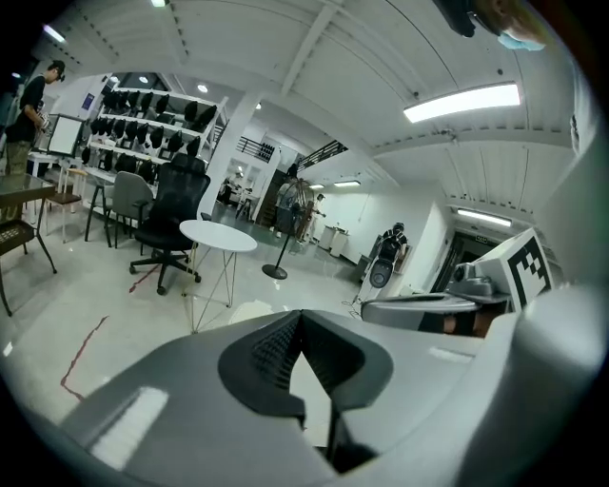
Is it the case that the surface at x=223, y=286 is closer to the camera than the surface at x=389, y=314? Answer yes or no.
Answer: no
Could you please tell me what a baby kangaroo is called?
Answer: A joey
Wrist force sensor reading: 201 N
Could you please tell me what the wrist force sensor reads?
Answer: The wrist force sensor reads 201 N.
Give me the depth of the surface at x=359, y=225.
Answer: 4.08 meters
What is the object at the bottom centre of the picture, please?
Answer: It is a gripper with black, textured fingers.
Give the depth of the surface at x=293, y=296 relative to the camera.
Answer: 1.75 meters
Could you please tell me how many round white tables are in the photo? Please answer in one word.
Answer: One
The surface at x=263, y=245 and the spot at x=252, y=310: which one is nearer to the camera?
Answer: the spot at x=252, y=310
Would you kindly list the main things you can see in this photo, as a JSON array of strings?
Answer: ["gripper", "office chair", "round table", "standing fan", "shelves", "people", "ceiling lights", "black and white marker"]
